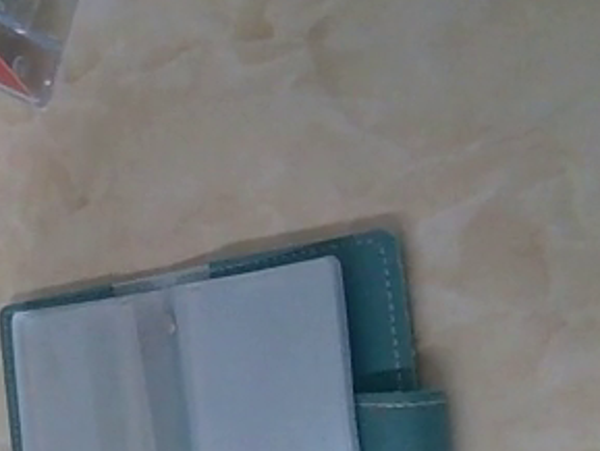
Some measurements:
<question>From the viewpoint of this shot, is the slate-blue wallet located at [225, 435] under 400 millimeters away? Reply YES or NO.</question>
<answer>YES</answer>
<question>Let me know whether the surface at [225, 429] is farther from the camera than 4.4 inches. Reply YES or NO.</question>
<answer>YES</answer>
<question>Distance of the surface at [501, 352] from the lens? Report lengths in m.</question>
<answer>0.199 meters</answer>
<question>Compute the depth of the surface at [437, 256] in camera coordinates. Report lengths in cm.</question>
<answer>21.0 centimeters</answer>
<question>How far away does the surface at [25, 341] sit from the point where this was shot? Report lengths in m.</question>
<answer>0.277 meters</answer>
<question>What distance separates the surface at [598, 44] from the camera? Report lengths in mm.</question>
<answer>194 millimeters</answer>
